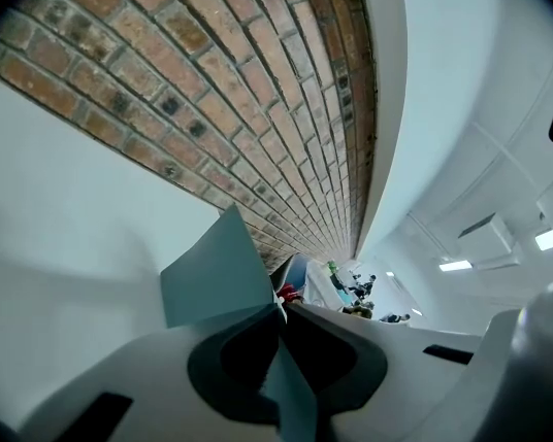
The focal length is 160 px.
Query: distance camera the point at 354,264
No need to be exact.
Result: 436 cm
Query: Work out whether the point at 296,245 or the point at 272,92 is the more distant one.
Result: The point at 296,245
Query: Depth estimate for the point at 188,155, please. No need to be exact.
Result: 34 cm
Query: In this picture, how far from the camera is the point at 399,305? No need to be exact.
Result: 404 cm
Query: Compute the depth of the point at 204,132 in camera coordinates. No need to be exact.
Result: 32 cm
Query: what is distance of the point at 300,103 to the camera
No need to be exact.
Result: 38 cm
